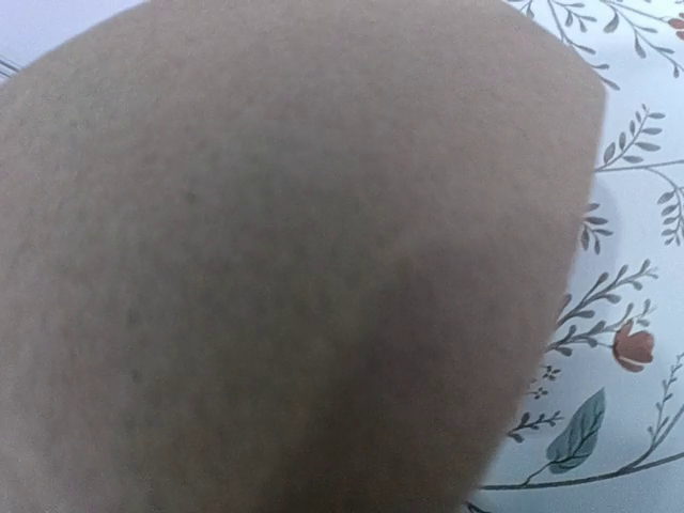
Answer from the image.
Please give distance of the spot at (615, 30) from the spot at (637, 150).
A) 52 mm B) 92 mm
A
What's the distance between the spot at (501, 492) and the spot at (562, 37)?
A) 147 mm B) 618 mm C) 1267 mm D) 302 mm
A
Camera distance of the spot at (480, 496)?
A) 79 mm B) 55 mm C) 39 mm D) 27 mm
A
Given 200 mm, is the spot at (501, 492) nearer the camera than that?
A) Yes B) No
A
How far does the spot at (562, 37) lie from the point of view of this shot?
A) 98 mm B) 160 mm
A
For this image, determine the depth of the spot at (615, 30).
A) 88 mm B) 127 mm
A
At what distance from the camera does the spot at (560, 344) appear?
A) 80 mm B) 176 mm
A
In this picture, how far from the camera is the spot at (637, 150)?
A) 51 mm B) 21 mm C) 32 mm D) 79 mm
D
